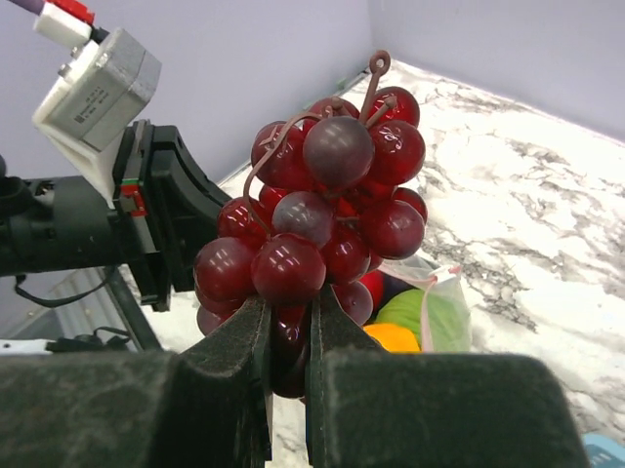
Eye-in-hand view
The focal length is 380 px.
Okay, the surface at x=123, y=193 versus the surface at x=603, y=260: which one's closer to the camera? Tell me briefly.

The nearer one is the surface at x=123, y=193.

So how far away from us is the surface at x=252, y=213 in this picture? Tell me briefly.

119mm.

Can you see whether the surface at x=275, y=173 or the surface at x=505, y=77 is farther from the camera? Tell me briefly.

Looks like the surface at x=505, y=77.

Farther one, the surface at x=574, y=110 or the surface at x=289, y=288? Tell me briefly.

The surface at x=574, y=110 is the more distant one.

